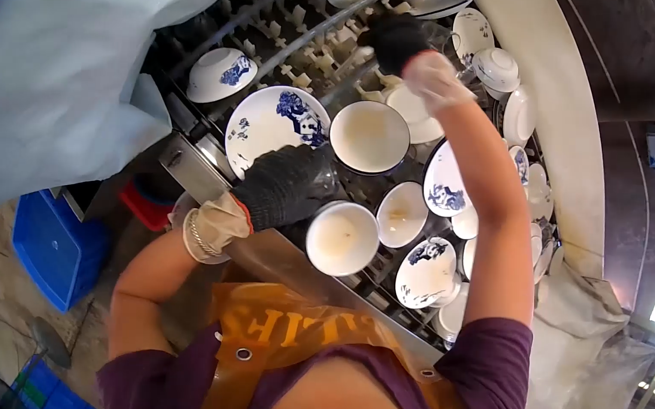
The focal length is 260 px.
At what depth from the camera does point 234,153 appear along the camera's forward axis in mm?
345

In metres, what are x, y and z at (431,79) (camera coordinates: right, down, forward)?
(0.120, -0.148, 0.267)

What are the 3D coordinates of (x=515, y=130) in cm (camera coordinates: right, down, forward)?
(40.5, -16.2, 44.8)

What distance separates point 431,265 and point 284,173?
0.372 meters

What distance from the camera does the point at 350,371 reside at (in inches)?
7.31

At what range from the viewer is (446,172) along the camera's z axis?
1.381ft

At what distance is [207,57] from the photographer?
30.2 centimetres

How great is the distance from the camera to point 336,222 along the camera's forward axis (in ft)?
1.358

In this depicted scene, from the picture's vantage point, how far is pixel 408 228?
18.45 inches

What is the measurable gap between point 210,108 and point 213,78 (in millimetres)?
70

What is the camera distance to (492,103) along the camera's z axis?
454 millimetres

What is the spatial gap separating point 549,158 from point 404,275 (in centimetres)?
54.0

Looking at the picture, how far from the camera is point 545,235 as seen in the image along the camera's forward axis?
70.4 cm

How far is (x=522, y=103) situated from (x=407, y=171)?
0.327m

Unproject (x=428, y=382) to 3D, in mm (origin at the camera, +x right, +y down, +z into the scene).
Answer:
(88, 162, 186)

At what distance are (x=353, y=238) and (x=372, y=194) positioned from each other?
0.089 meters

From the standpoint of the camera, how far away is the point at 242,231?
10.80 inches
